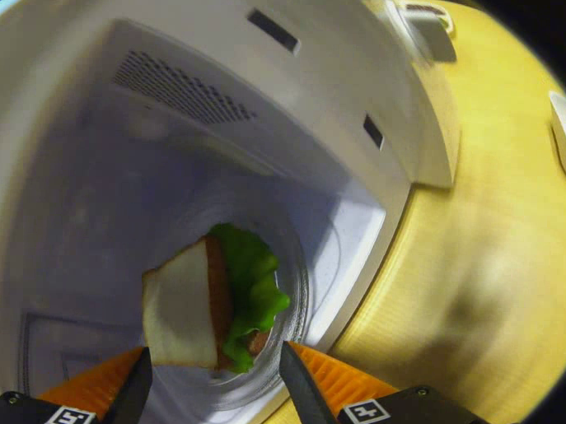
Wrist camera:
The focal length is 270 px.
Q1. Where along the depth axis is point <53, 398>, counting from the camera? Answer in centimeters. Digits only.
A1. 4.8

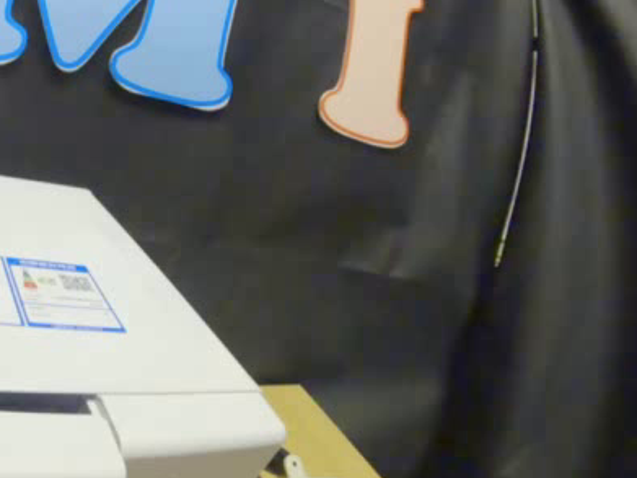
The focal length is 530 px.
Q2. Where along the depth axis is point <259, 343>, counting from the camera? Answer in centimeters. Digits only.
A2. 72.7

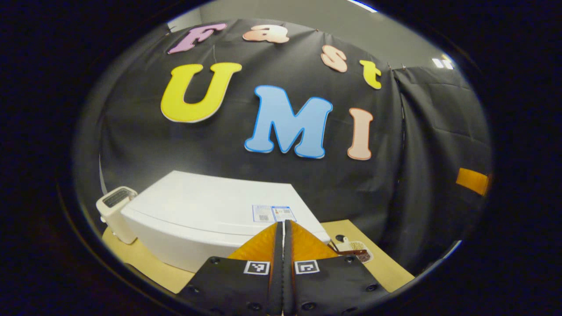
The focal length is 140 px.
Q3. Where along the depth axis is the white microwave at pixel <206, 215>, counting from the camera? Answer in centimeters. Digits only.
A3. 22.2

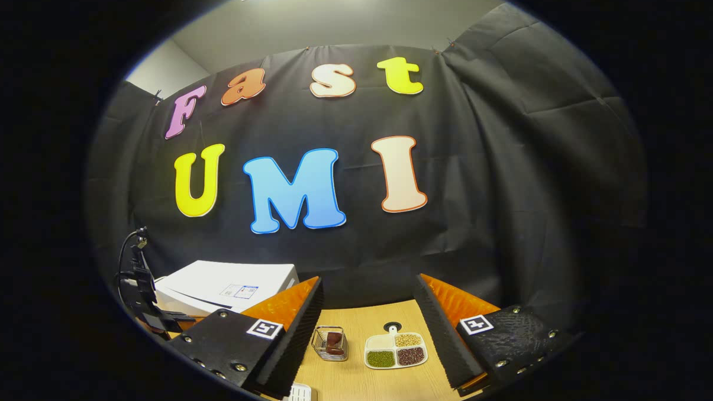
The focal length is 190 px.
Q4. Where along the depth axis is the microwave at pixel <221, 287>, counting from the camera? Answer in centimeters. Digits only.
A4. 34.2

